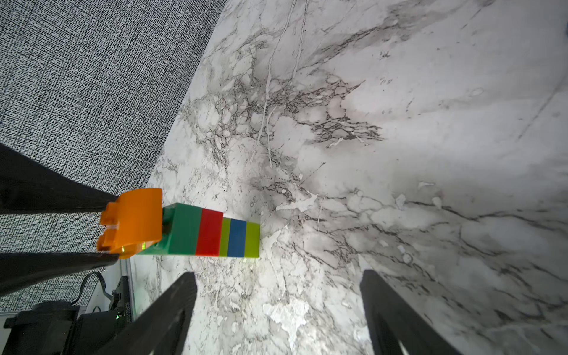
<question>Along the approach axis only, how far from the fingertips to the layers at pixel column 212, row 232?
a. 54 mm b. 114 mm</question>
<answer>a. 54 mm</answer>
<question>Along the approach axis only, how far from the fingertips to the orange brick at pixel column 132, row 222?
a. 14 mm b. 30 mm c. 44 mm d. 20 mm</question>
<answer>b. 30 mm</answer>
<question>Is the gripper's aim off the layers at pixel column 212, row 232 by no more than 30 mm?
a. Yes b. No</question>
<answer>b. No</answer>
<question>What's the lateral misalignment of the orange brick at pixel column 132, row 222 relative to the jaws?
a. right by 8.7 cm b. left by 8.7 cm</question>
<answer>b. left by 8.7 cm</answer>
